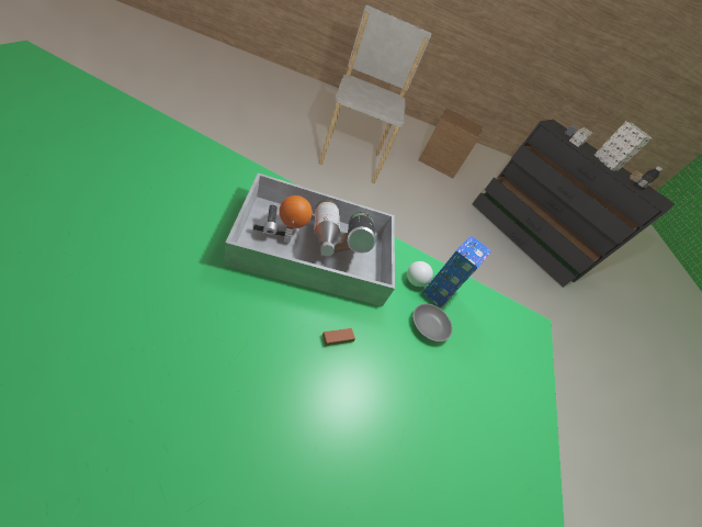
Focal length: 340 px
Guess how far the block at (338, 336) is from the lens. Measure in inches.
28.5 inches
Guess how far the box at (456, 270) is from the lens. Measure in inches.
31.8 inches
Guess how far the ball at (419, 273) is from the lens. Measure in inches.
34.1 inches
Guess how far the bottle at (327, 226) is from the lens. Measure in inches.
31.0 inches
